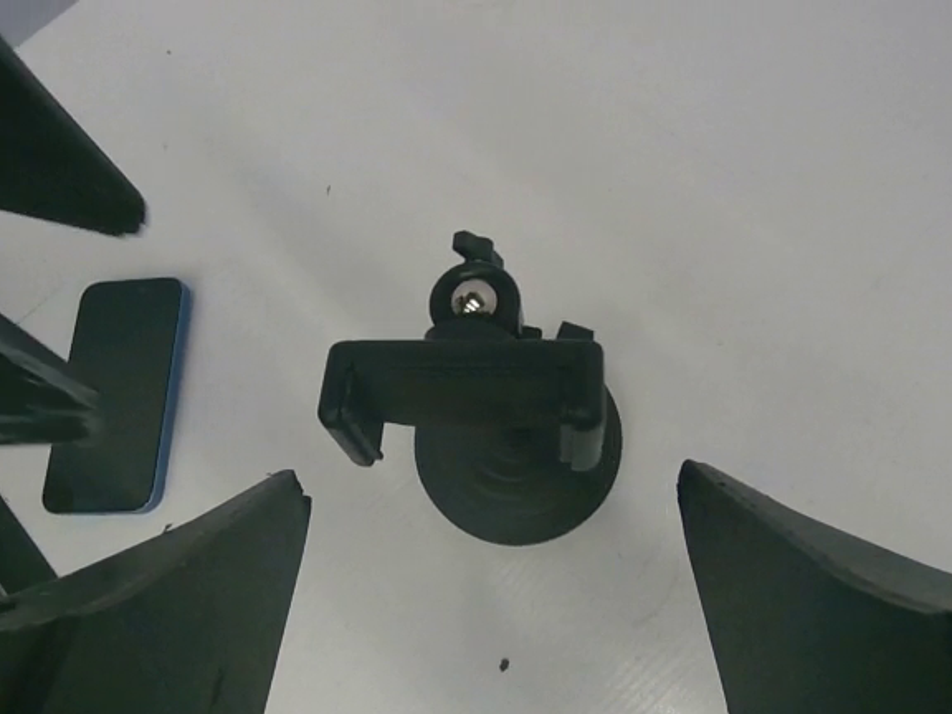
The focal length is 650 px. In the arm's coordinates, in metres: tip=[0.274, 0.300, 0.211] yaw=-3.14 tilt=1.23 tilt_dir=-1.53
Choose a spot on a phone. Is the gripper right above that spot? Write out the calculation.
Phone: at (126, 351)
Where the gripper would land: (534, 566)
Offset right in the image ≈ -0.245 m
Offset up in the image ≈ 0.127 m
Image right, in the arm's axes = (cos(yaw), sin(yaw)) = (cos(-3.14), sin(-3.14)) = (-1.000, -0.002)
Image up, in the arm's axes = (-sin(yaw), cos(yaw)) = (0.002, -1.000)
Move = offset right * image right + offset up * image up = -0.245 * (-1.000, -0.002) + 0.127 * (0.002, -1.000) = (0.245, -0.127) m
Goal = tip + move = (0.274, 0.300) + (0.245, -0.127) = (0.519, 0.173) m
Distance to move = sqrt(0.245^2 + (-0.127)^2) = 0.276 m
Lined up (within 0.02 m)? 0.276 >= 0.02, so no
